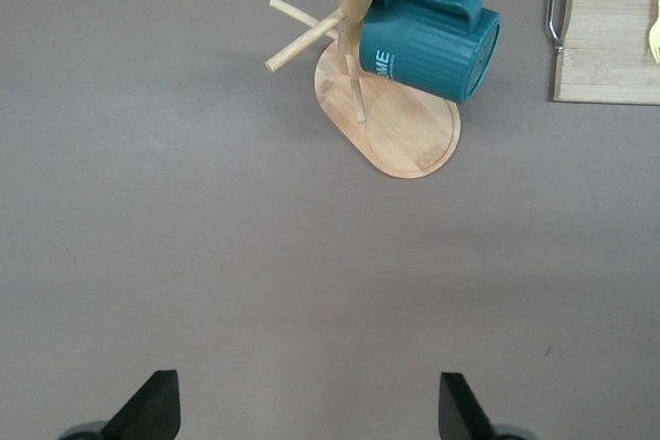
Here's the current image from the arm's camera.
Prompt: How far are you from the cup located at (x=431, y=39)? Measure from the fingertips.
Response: 29.0 centimetres

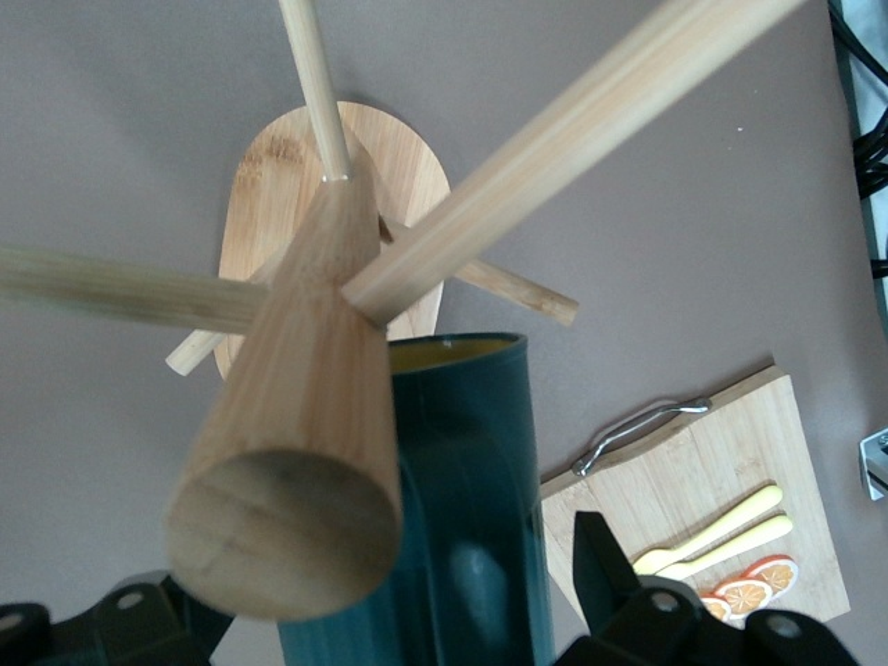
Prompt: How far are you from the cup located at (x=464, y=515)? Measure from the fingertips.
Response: 7.1 centimetres

